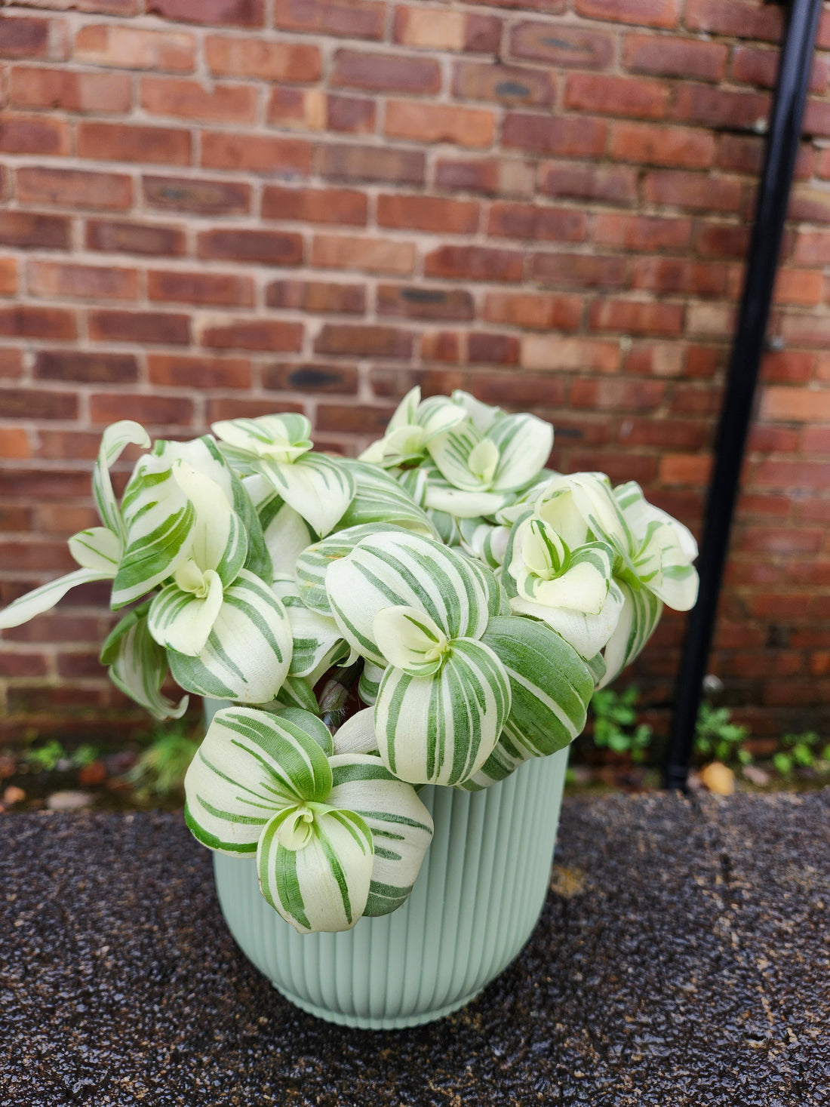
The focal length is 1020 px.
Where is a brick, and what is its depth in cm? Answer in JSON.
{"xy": [70, 91], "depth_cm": 167.5}
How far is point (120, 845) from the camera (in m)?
1.50
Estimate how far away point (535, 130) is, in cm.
176.5
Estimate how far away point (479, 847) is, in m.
1.08
